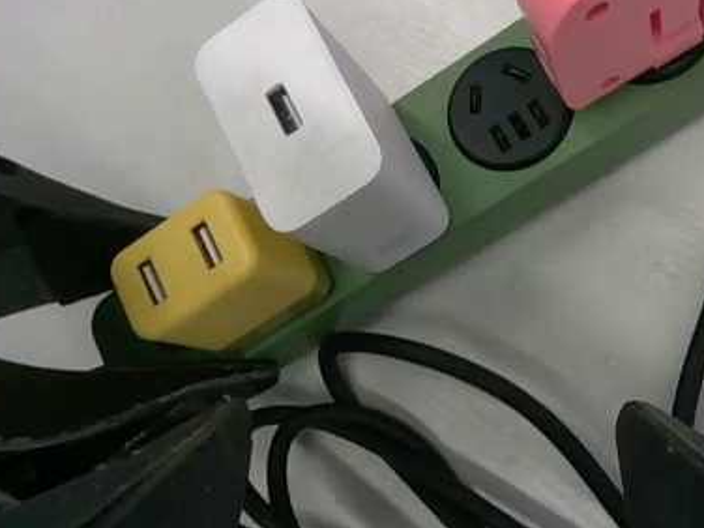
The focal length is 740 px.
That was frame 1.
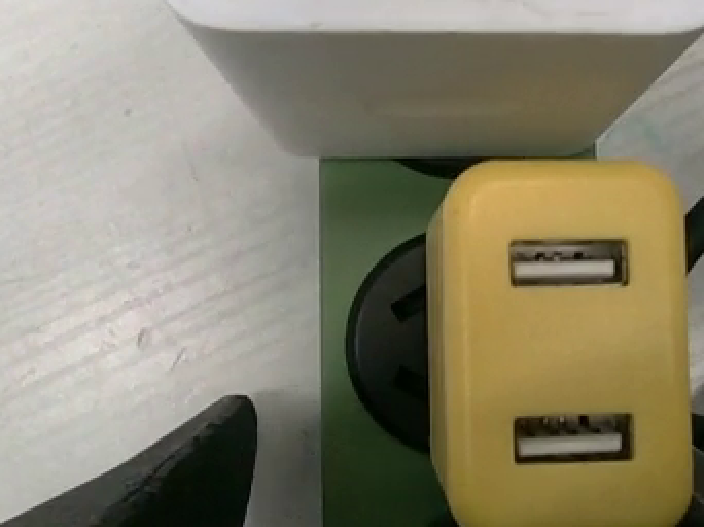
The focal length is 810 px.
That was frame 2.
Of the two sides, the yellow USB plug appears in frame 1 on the left.
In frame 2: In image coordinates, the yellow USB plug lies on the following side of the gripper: right.
